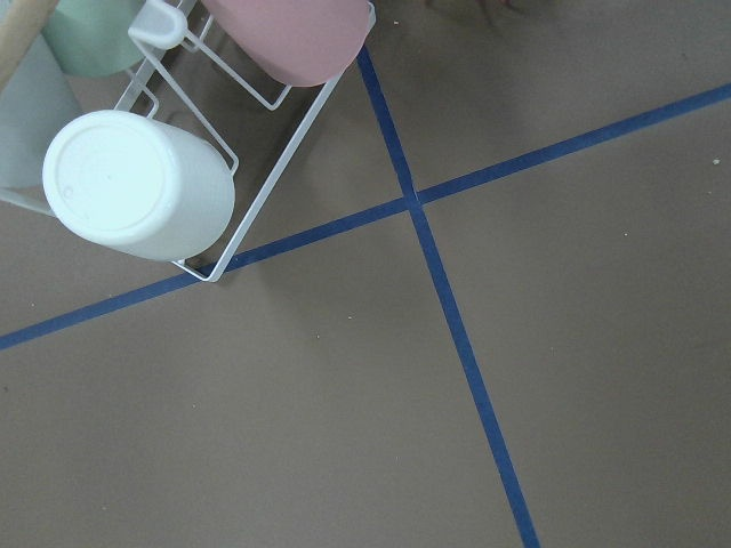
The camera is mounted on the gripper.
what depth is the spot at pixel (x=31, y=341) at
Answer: Its depth is about 39.4 cm.
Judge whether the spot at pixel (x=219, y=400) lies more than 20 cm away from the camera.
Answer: yes
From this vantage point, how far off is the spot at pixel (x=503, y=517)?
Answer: I'd estimate 34.8 cm.
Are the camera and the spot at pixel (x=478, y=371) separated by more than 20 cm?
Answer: yes
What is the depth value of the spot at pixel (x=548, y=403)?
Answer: 35.1 cm.
